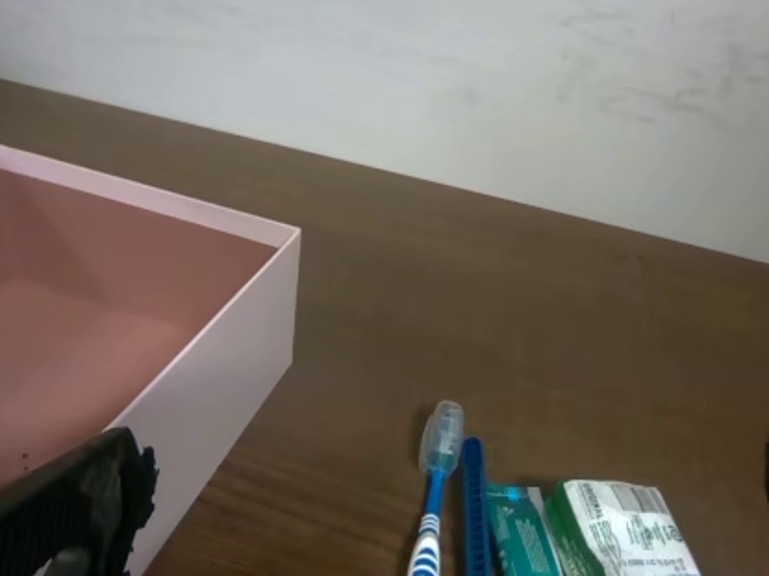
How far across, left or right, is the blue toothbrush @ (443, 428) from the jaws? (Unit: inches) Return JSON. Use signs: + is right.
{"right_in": 0.2}
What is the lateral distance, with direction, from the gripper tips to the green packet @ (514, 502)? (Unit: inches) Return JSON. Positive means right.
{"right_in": 1.5}
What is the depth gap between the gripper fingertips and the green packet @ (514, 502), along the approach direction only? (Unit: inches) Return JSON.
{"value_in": 5.6}
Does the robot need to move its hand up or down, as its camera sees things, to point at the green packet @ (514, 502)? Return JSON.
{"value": "down"}
